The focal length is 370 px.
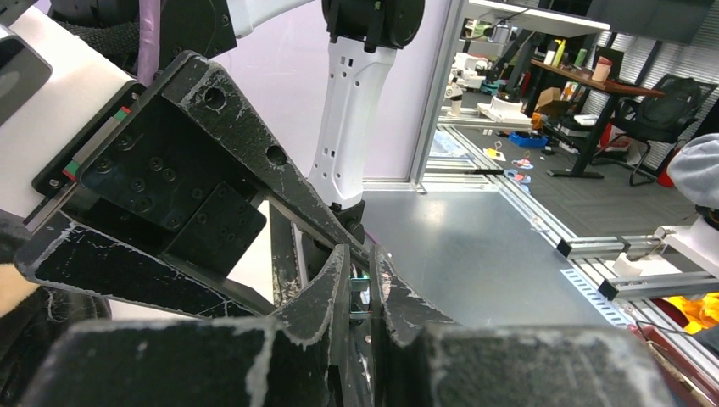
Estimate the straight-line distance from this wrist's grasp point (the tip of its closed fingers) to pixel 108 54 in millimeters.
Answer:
155

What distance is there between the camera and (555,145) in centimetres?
390.1

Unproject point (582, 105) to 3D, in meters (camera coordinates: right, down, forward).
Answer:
(2.448, -1.120, 4.100)

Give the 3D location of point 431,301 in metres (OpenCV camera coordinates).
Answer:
(0.100, 0.146, 0.551)

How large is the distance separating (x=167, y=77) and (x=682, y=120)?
399.9cm

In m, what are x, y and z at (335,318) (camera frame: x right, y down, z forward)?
(-0.006, 0.024, 0.078)

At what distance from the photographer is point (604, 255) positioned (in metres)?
0.722

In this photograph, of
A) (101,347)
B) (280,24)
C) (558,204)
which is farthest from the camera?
(558,204)

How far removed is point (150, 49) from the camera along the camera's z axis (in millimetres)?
173

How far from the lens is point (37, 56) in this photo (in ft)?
0.348

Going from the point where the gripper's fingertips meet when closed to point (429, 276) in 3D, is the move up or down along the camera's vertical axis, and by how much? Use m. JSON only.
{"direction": "down", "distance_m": 0.099}

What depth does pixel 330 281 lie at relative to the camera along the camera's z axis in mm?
100

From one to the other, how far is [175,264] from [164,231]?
17 millimetres

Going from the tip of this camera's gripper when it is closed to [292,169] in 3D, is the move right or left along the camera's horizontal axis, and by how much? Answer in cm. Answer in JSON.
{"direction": "left", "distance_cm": 2.9}

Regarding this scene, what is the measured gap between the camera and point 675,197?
3146mm

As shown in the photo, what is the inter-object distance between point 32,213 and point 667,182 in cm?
434.4

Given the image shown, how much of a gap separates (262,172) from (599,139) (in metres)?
3.773

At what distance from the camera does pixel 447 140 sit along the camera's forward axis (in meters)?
1.150

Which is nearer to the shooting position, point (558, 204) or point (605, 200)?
point (558, 204)

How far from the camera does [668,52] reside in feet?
11.272

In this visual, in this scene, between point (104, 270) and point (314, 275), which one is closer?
point (104, 270)

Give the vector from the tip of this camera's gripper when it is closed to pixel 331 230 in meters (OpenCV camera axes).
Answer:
(-0.013, -0.007, 0.012)

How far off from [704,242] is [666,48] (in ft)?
12.572

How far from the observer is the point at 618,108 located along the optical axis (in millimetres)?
3316

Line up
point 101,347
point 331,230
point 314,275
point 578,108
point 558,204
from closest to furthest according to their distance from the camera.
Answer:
point 101,347
point 331,230
point 314,275
point 558,204
point 578,108

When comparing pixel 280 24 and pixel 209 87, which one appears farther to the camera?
pixel 280 24

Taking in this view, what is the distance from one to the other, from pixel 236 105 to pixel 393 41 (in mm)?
286
